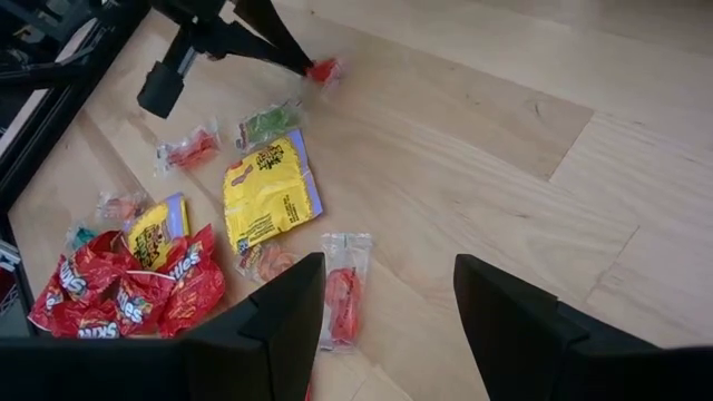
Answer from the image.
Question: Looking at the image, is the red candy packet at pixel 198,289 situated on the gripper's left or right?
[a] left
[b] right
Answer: [a]

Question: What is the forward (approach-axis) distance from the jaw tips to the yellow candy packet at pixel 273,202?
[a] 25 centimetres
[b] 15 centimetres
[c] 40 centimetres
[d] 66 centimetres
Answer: [b]

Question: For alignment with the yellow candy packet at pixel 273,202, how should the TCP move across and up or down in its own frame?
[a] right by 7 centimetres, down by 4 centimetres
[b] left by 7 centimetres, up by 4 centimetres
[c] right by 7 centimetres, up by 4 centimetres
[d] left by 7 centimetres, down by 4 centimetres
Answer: [d]

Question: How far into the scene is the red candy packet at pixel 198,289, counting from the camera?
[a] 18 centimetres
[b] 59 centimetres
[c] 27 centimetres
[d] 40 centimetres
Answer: [c]

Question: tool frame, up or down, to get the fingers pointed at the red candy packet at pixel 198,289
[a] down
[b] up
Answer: [a]

